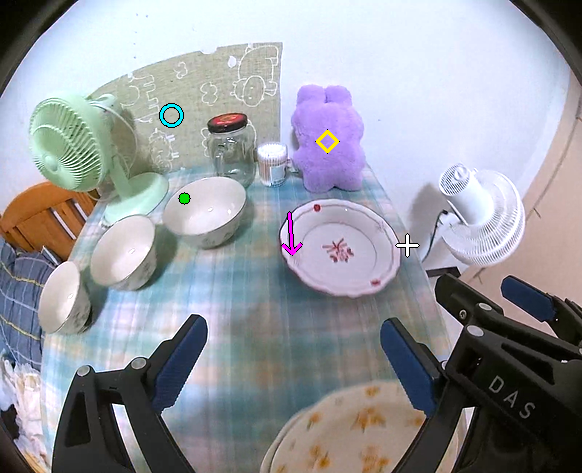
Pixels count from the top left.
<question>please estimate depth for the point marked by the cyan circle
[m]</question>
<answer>0.366</answer>
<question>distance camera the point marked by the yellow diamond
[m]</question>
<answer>0.360</answer>
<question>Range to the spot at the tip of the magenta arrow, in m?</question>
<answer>0.299</answer>
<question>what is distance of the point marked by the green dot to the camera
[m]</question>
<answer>0.317</answer>
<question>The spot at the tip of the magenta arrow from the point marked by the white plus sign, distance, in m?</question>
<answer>0.206</answer>
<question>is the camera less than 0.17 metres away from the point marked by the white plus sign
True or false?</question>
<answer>false</answer>
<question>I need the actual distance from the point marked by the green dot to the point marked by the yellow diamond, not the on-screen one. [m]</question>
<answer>0.262</answer>
